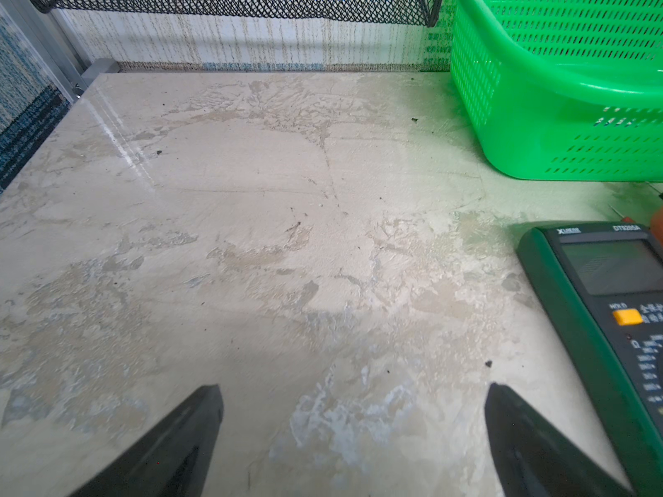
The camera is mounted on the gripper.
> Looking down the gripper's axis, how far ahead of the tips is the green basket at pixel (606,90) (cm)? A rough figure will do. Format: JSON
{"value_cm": 11}
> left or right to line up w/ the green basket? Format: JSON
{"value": "right"}
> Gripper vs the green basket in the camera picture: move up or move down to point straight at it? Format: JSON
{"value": "up"}
